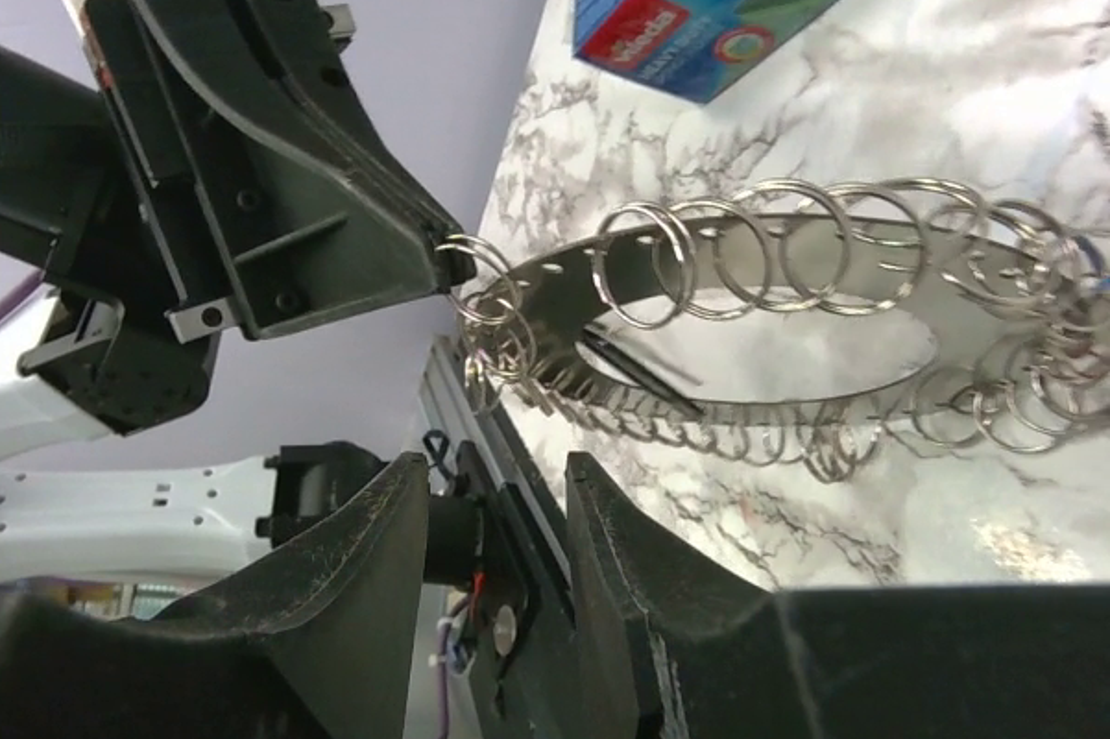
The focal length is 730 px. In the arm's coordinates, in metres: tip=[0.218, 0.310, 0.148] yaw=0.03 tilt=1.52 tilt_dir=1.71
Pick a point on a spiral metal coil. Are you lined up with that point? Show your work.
Spiral metal coil: at (1029, 394)
Where the gripper would land if it went straight down: (953, 557)
Gap right in the image: about 0.036 m
Gap up in the image: about 0.032 m
Image right, in the arm's axes = (cos(yaw), sin(yaw)) = (cos(0.03), sin(0.03)) = (1.000, 0.030)
Image up, in the arm's axes = (-sin(yaw), cos(yaw)) = (-0.030, 1.000)
Move = gap right * image right + gap up * image up = 0.036 * (1.000, 0.030) + 0.032 * (-0.030, 1.000) = (0.035, 0.033) m
Target = tip + move = (0.218, 0.310) + (0.035, 0.033) = (0.253, 0.343) m
Length of the move = sqrt(0.035^2 + 0.033^2) = 0.048 m
Lined up (within 0.02 m)? 0.048 >= 0.02, so no
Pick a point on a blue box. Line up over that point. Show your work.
Blue box: at (680, 6)
Where the gripper would land if it went straight down: (953, 557)
Gap right in the image: about 0.008 m, ignoring height (the point only appears left of the landing spot because of the viewpoint)
Gap up in the image: about 0.212 m
Image right, in the arm's axes = (cos(yaw), sin(yaw)) = (cos(0.03), sin(0.03)) = (1.000, 0.030)
Image up, in the arm's axes = (-sin(yaw), cos(yaw)) = (-0.030, 1.000)
Move = gap right * image right + gap up * image up = 0.008 * (1.000, 0.030) + 0.212 * (-0.030, 1.000) = (0.002, 0.212) m
Target = tip + move = (0.218, 0.310) + (0.002, 0.212) = (0.220, 0.522) m
Length of the move = sqrt(0.002^2 + 0.212^2) = 0.212 m
Lined up to begin with (within 0.02 m)? 0.212 >= 0.02, so no
